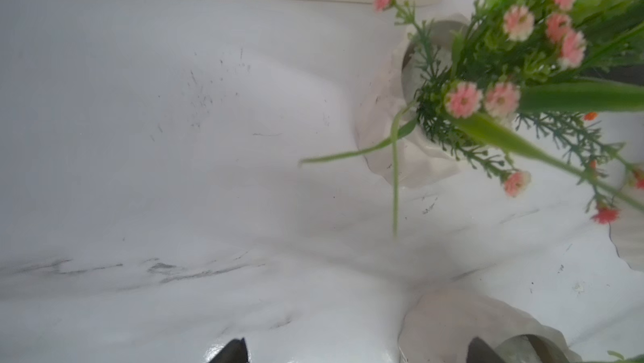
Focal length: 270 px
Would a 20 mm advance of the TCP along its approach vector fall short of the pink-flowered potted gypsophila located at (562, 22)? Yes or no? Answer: yes
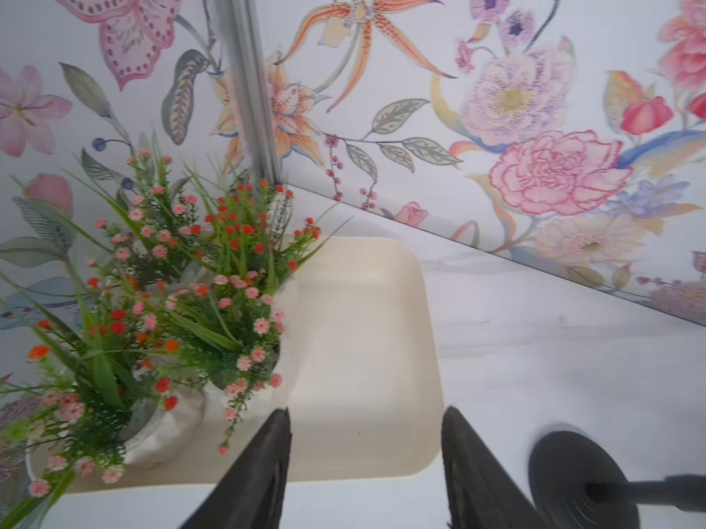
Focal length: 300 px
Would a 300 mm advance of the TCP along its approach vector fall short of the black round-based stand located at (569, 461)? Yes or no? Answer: no
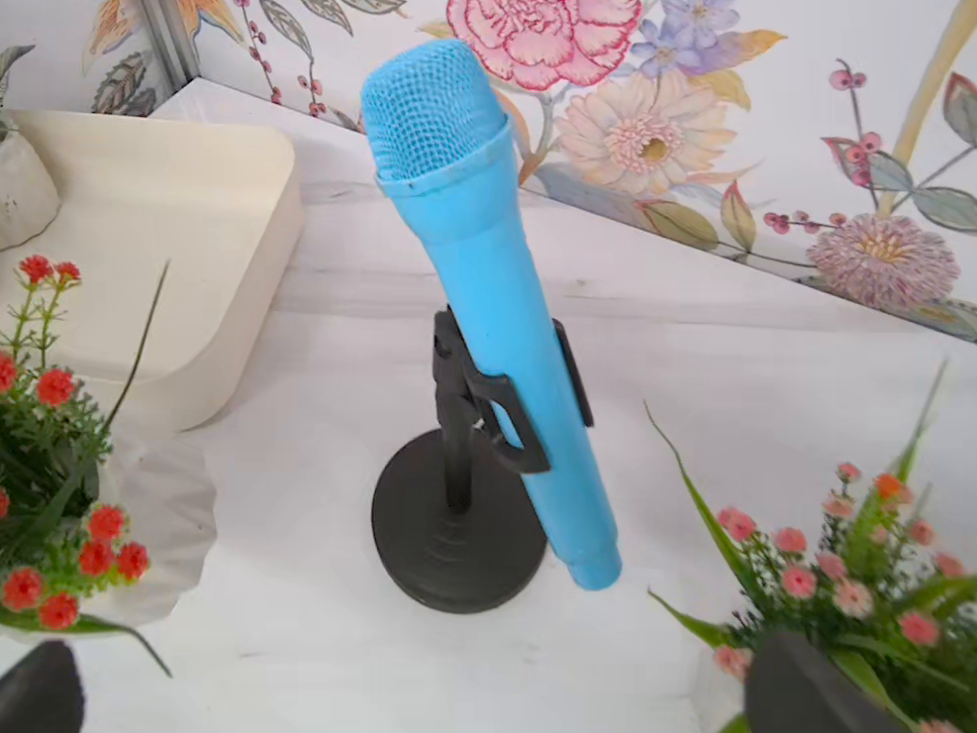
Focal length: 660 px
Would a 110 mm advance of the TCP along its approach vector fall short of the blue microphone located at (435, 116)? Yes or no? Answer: yes
